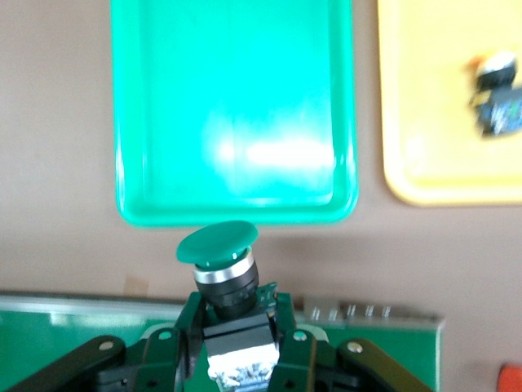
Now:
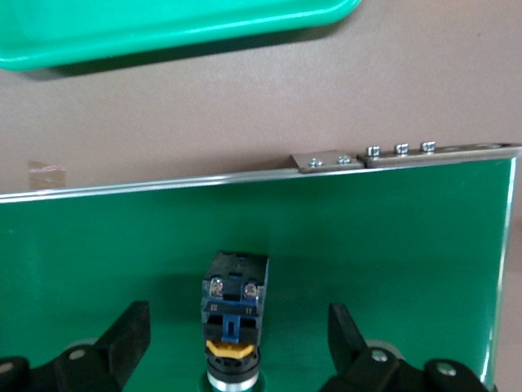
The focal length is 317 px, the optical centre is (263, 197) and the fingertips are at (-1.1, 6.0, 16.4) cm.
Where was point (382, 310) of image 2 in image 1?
out of view
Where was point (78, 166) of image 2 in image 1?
[159, 280]
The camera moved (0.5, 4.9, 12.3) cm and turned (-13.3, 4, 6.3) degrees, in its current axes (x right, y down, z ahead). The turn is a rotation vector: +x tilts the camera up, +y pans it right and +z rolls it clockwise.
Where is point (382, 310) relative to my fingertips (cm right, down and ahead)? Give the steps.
Match in image 1: out of view, so can't triangulate
Depth: about 18.2 cm
Right of the camera: about 7.0 cm
Down from the camera: about 6.6 cm
From the fingertips = (right, down, depth) - fingertips = (7.0, 6.6, 18.2) - (-1.1, 6.0, 16.4) = (8.1, 0.6, 1.8) cm
Is that point where the fingertips would close? no
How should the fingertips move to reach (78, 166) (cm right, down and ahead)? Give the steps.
Match in image 1: (159, 280)
Lens distortion: small
Without the rotation = (159, 280) rotated by (13.3, -4, -6.3) degrees = (144, 218)
Disparity in x = 144 - 78 = 66 px
Pixels from centre = 144 - 263 = -119 px
Depth = (focal length * move right - pixels from centre * move ahead) / disparity = (317 * 0.5 - (-119) * 12.3) / 66 = (158.5 - (-1463.7)) / 66 = 1622.2 / 66 = 24.6 cm
Right of the camera = (x - centre x) * depth / focal length = (78 - 263) * 24.6 / 317 = -14.4 cm
Down from the camera = (y - centre y) * depth / focal length = (166 - 197) * 24.6 / 317 = -2.4 cm
From the fingertips = (right, down, depth) - fingertips = (-14.4, -2.4, 24.6) - (-1.1, 6.0, 16.4) = (-13.3, -8.4, 8.2) cm
Is that point where the fingertips would close? no
